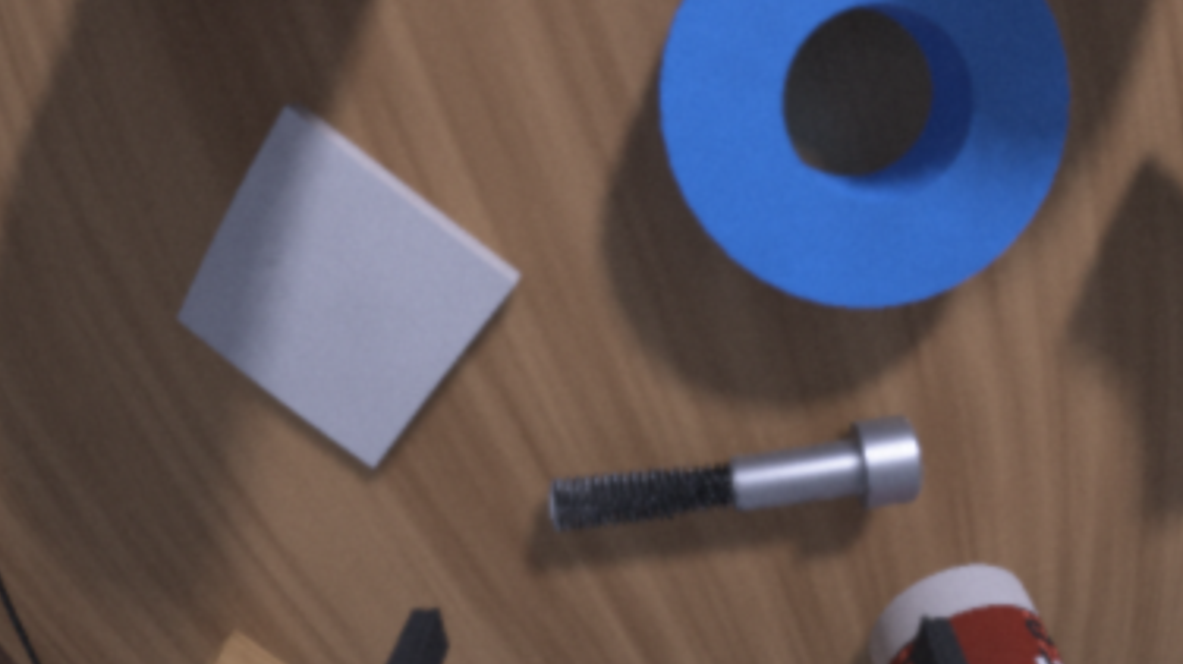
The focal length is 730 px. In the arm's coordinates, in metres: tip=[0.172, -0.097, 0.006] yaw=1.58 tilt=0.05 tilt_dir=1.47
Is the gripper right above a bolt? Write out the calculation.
Bolt: at (753, 479)
Spot straight below the gripper: (674, 510)
Error right in the picture ≈ 0.014 m
Error up in the picture ≈ 0.018 m
Picture right, in the arm's axes = (cos(yaw), sin(yaw)) = (cos(1.58), sin(1.58)) = (-0.009, 1.000)
Picture up, in the arm's axes = (-sin(yaw), cos(yaw)) = (-1.000, -0.009)
Move = error right * picture right + error up * picture up = 0.014 * (-0.009, 1.000) + 0.018 * (-1.000, -0.009) = (-0.018, 0.014) m
Target = tip + move = (0.172, -0.097) + (-0.018, 0.014) = (0.154, -0.083) m
Length of the move = sqrt((-0.018)^2 + 0.014^2) = 0.023 m
Lined up (within 0.02 m)? 0.023 >= 0.02, so no
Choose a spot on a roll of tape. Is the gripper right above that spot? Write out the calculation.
Roll of tape: at (961, 143)
Spot straight below the gripper: (674, 510)
Error right in the picture ≈ 0.046 m
Error up in the picture ≈ 0.086 m
Picture right, in the arm's axes = (cos(yaw), sin(yaw)) = (cos(1.58), sin(1.58)) = (-0.009, 1.000)
Picture up, in the arm's axes = (-sin(yaw), cos(yaw)) = (-1.000, -0.009)
Move = error right * picture right + error up * picture up = 0.046 * (-0.009, 1.000) + 0.086 * (-1.000, -0.009) = (-0.086, 0.045) m
Target = tip + move = (0.172, -0.097) + (-0.086, 0.045) = (0.086, -0.052) m
Length of the move = sqrt((-0.086)^2 + 0.045^2) = 0.097 m
Lined up (within 0.02 m)? 0.097 >= 0.02, so no
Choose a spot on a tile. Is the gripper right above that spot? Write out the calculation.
Tile: at (341, 287)
Spot straight below the gripper: (674, 510)
Error right in the picture ≈ -0.065 m
Error up in the picture ≈ 0.056 m
Picture right, in the arm's axes = (cos(yaw), sin(yaw)) = (cos(1.58), sin(1.58)) = (-0.009, 1.000)
Picture up, in the arm's axes = (-sin(yaw), cos(yaw)) = (-1.000, -0.009)
Move = error right * picture right + error up * picture up = -0.065 * (-0.009, 1.000) + 0.056 * (-1.000, -0.009) = (-0.055, -0.066) m
Target = tip + move = (0.172, -0.097) + (-0.055, -0.066) = (0.117, -0.163) m
Length of the move = sqrt((-0.055)^2 + (-0.066)^2) = 0.086 m
Lined up (within 0.02 m)? 0.086 >= 0.02, so no
